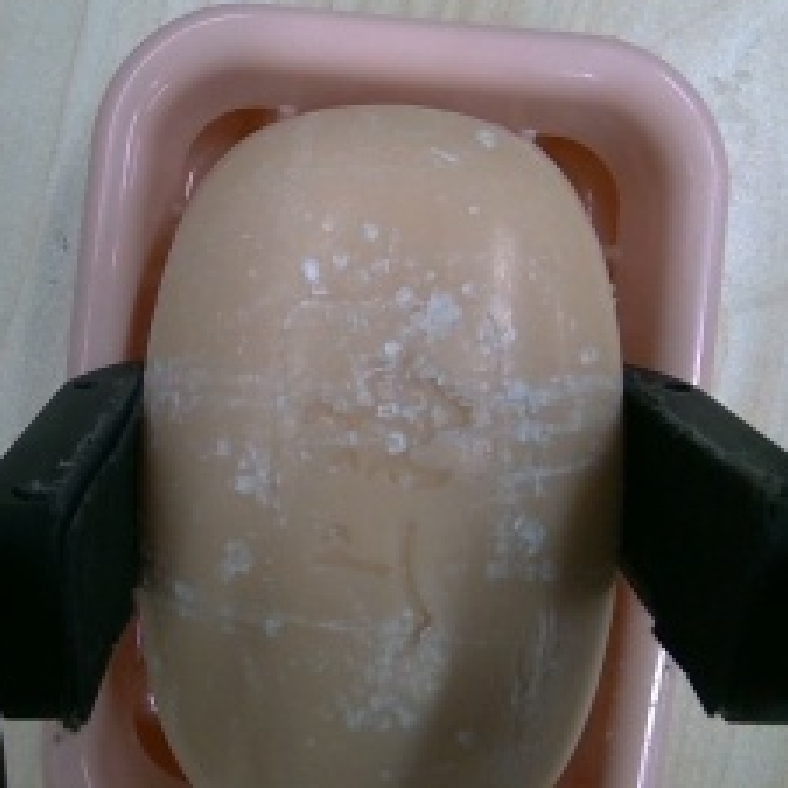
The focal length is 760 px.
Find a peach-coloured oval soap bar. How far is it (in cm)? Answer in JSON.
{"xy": [383, 372], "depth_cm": 7.5}
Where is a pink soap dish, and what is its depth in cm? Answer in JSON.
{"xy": [246, 64], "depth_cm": 10.5}
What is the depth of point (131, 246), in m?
0.104
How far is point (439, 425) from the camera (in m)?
0.074
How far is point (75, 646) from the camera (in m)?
0.069
